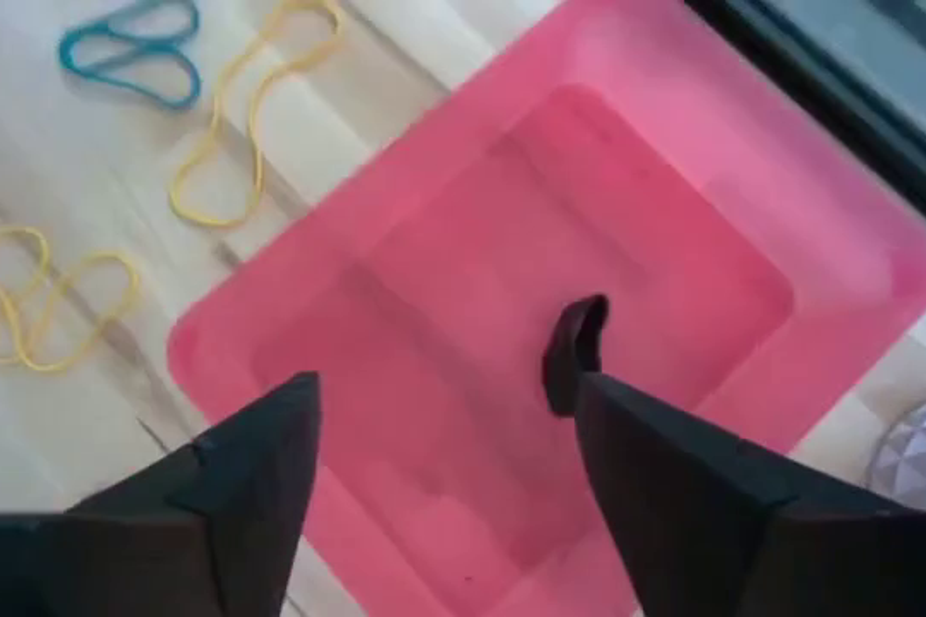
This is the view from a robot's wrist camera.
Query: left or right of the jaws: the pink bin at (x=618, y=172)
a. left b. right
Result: b. right
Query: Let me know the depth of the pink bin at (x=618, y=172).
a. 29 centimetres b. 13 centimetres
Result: a. 29 centimetres
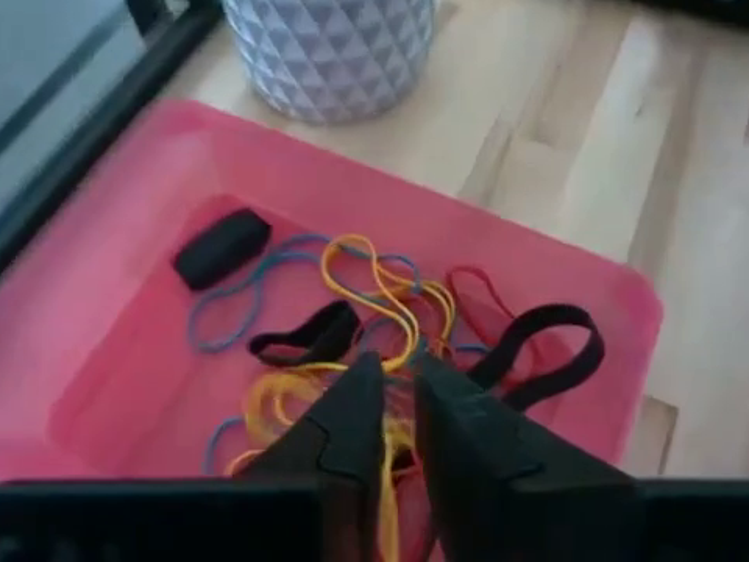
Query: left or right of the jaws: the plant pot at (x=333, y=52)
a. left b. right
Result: a. left
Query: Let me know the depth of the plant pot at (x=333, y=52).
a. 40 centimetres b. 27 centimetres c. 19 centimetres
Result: b. 27 centimetres
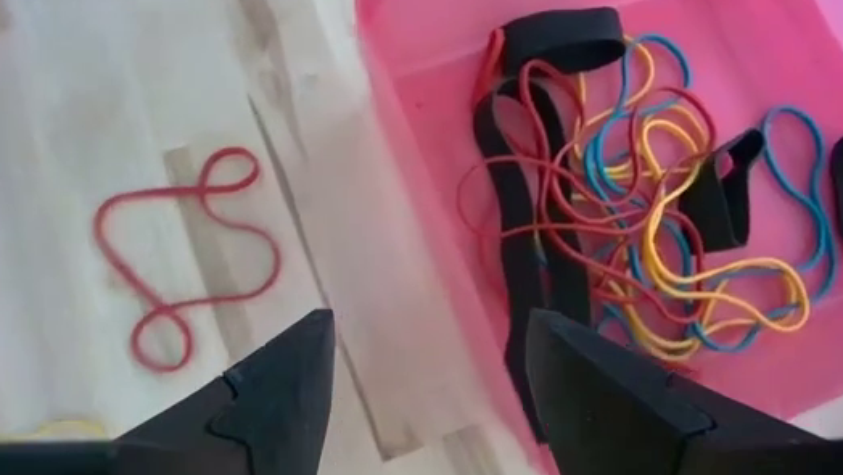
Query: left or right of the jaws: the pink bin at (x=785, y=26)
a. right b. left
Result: a. right
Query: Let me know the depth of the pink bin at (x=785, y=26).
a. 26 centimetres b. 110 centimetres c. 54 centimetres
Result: a. 26 centimetres
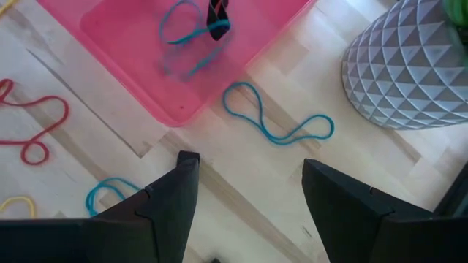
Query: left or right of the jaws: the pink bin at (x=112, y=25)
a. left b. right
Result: a. left
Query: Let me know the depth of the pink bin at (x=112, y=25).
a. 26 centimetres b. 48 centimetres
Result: a. 26 centimetres
